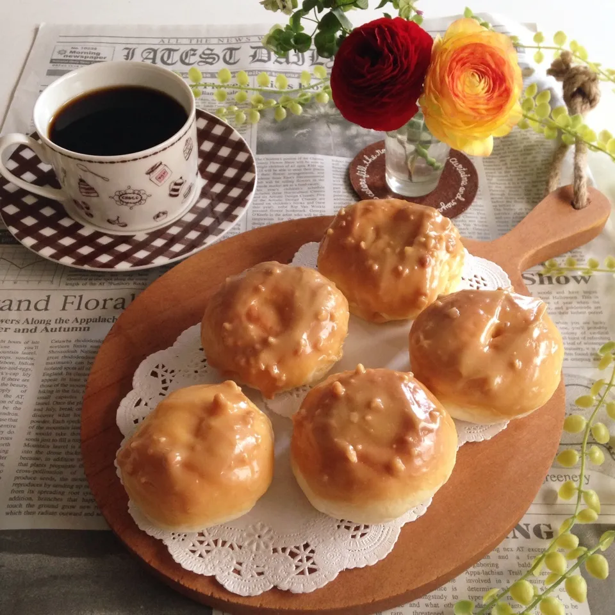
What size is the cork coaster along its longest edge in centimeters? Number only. 7.9
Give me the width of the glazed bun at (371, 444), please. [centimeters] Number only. 7.4
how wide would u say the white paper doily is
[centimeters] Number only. 13.9
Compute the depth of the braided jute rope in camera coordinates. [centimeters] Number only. 55.4
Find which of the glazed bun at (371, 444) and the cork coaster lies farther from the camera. cork coaster
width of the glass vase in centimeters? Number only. 3.5
